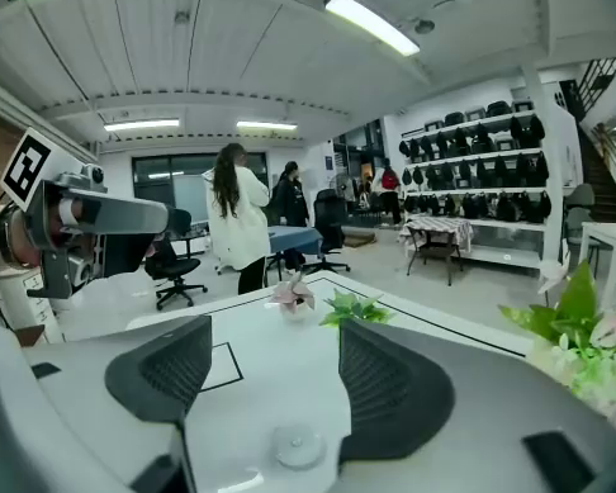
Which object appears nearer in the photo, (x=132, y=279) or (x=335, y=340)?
(x=335, y=340)

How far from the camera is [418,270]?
8.263 feet

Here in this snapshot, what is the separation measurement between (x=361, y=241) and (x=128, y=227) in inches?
163.94

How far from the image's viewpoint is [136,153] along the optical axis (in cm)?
296.6

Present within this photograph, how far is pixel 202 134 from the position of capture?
3623 millimetres

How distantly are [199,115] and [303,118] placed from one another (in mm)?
2215

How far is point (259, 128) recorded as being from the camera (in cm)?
397.4

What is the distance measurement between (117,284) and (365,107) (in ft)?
19.464

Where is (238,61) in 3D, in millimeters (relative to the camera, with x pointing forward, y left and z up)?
(1629, 776, 2301)

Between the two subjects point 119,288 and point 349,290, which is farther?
point 119,288

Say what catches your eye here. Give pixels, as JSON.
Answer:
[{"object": "tape measure", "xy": [299, 448]}]

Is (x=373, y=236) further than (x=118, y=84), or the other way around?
(x=373, y=236)

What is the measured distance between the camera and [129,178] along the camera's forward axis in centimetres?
297.3

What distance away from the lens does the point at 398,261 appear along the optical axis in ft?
9.638

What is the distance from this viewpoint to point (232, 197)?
1.175m

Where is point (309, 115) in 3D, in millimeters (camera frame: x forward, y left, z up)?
(3568, -122, 2786)

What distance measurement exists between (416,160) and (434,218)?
961 mm

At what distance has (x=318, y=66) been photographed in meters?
2.004
